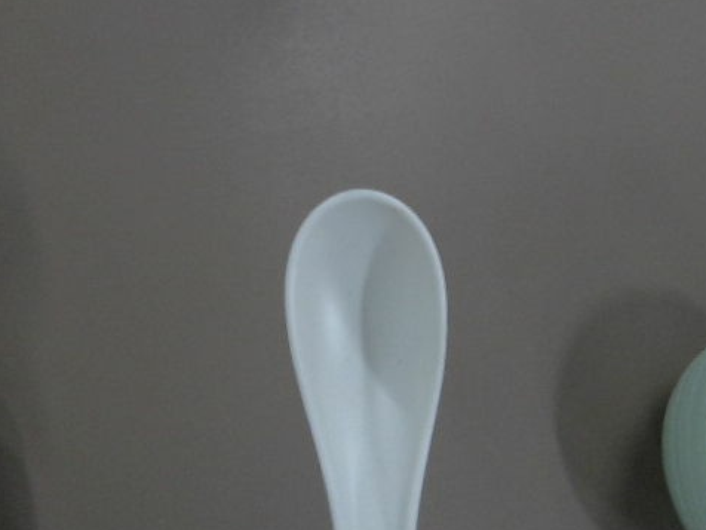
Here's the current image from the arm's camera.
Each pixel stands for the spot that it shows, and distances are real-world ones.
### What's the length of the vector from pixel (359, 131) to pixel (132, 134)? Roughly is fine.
11 cm

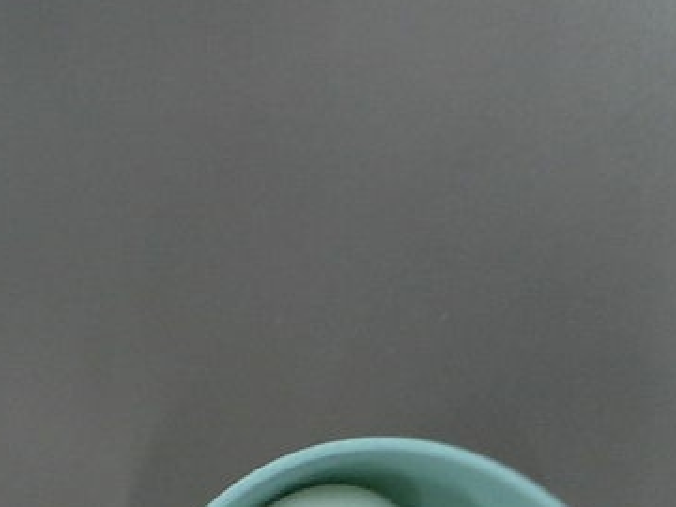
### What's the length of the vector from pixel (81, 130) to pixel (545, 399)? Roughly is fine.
18 cm

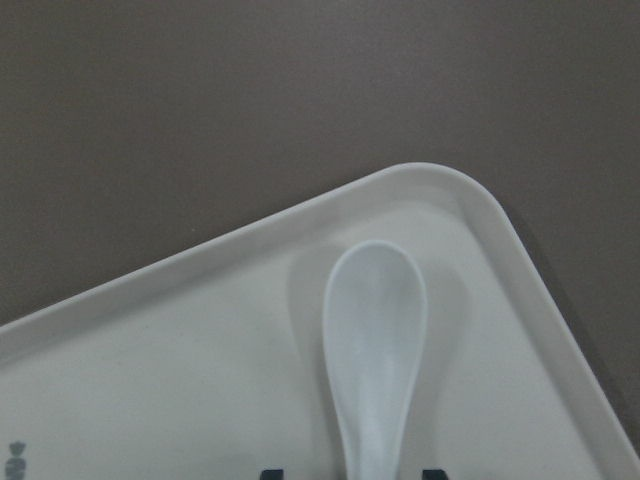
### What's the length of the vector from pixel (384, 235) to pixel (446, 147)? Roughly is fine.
5 cm

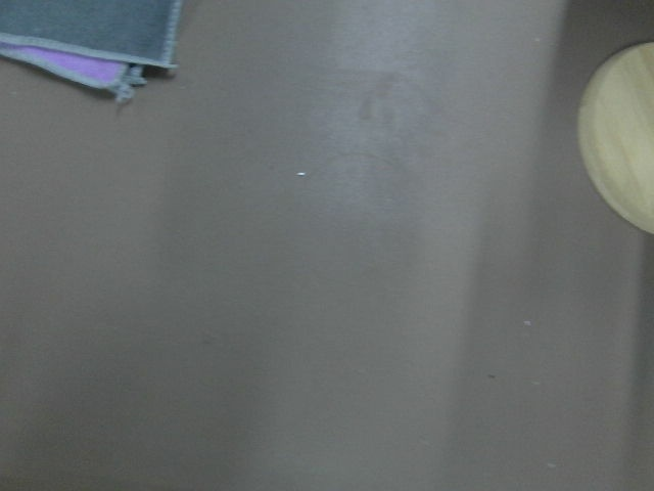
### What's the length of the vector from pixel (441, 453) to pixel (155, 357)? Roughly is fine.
19 cm

